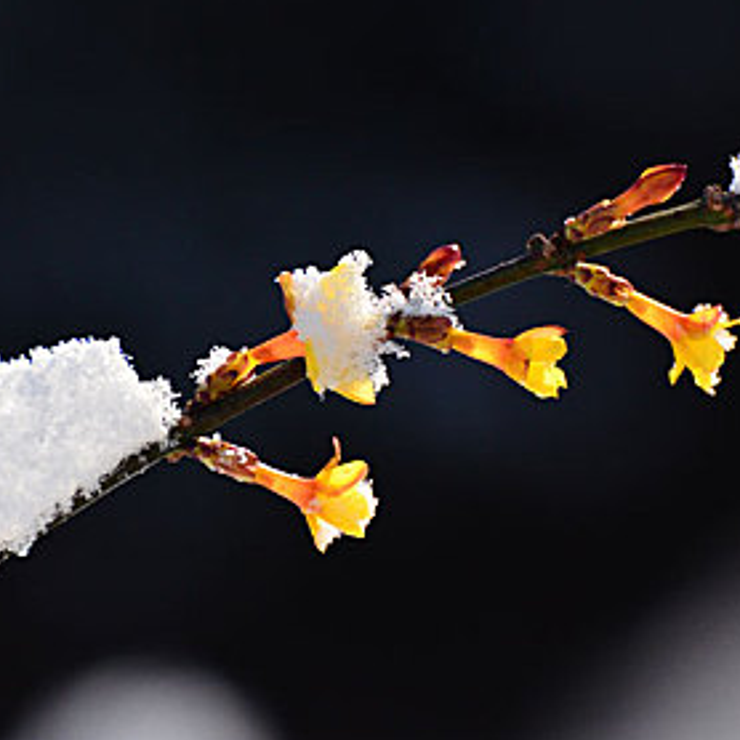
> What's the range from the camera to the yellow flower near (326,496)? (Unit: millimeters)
It's 237 mm away.
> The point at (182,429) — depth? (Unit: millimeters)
About 216 mm.
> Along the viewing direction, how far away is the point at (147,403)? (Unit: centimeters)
Close to 21.6 cm.
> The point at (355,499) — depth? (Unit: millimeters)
236 mm or so.
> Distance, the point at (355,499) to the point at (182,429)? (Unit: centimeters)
~3.0 cm
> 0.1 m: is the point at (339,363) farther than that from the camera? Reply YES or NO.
YES
